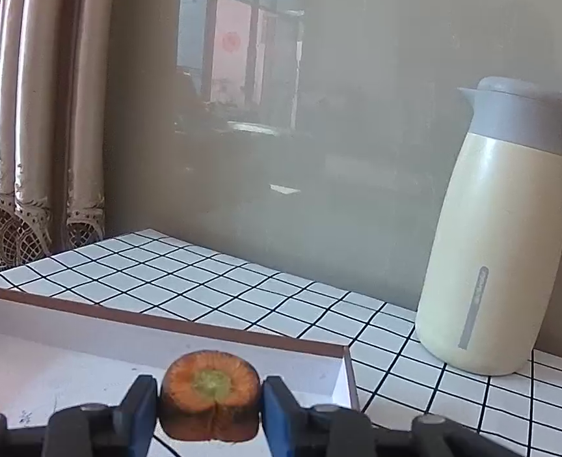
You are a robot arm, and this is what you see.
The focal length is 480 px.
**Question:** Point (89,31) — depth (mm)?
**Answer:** 654mm.

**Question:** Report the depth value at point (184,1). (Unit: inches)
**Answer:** 26.5in.

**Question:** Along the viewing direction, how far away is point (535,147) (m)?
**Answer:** 0.388m.

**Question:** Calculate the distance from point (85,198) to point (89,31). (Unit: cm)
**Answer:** 26.7cm.

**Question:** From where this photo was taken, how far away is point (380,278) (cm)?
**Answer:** 60.5cm.

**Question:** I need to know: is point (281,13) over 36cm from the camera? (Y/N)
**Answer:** Y.

